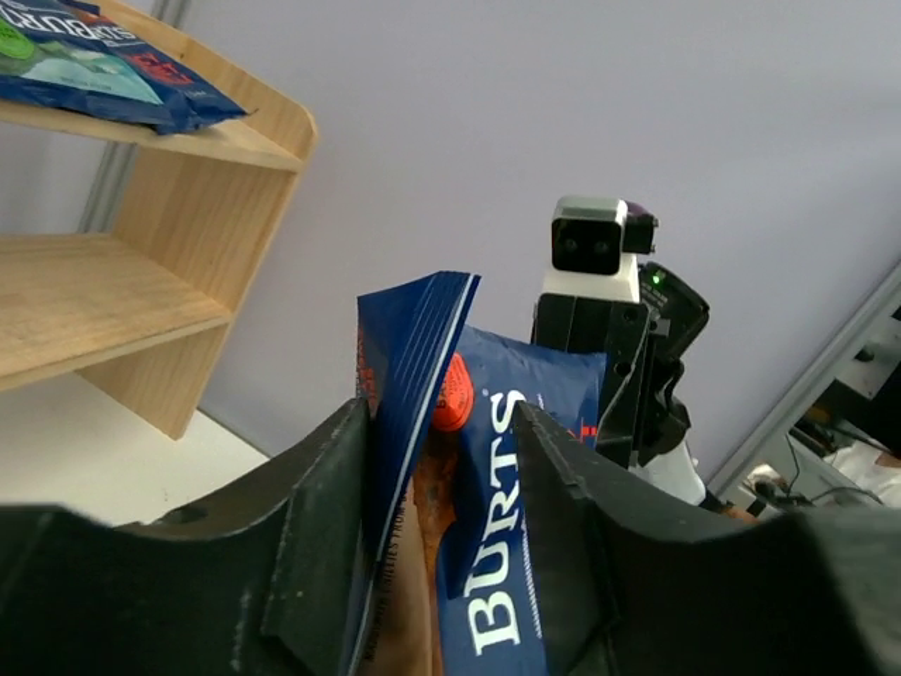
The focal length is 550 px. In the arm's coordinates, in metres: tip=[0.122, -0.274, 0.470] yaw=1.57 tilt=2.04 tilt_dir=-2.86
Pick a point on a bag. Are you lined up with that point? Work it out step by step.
Bag: at (66, 57)
Where the gripper would land if lowered vertically: (440, 423)
Gap right in the image ≈ -0.272 m
Gap up in the image ≈ 0.244 m
Image right, in the arm's axes = (cos(yaw), sin(yaw)) = (cos(1.57), sin(1.57)) = (0.001, 1.000)
Image up, in the arm's axes = (-sin(yaw), cos(yaw)) = (-1.000, 0.001)
Move = gap right × image right + gap up × image up = -0.272 × (0.001, 1.000) + 0.244 × (-1.000, 0.001) = (-0.244, -0.272) m
Goal = tip + move = (0.122, -0.274) + (-0.244, -0.272) = (-0.122, -0.546) m
Length of the move = √((-0.244)² + (-0.272)²) = 0.365 m
Lined up (within 0.02 m)? 0.365 ≥ 0.02, so no
